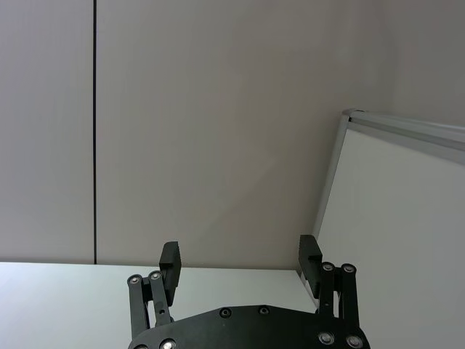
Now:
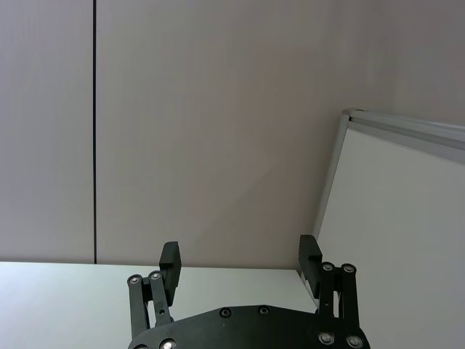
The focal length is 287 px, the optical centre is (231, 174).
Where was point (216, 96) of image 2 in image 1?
[217, 96]
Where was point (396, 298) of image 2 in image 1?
[396, 298]
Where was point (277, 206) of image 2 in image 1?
[277, 206]
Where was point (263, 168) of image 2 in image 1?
[263, 168]
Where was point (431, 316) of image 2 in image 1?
[432, 315]
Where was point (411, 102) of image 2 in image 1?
[410, 102]
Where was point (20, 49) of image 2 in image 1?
[20, 49]
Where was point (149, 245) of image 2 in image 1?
[149, 245]
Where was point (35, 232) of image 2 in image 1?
[34, 232]
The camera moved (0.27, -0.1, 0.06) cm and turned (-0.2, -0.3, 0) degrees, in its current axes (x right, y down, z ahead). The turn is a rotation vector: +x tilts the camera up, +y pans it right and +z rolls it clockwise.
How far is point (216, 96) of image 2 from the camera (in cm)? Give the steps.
Match in image 1: (217, 96)
Lens distortion: small
Without the rotation = (217, 96) rotated by (0.2, 0.3, 0) degrees = (218, 95)
Disparity in x = 218 - 216 = 2 px, too small to triangulate
Estimated depth ~ 49.0 cm
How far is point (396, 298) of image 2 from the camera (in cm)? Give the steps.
Match in image 1: (396, 298)
Lens distortion: small
Without the rotation = (396, 298) rotated by (0.2, 0.3, 0) degrees = (398, 297)
Disparity in x = 398 - 396 = 2 px, too small to triangulate
Estimated depth ~ 35.3 cm
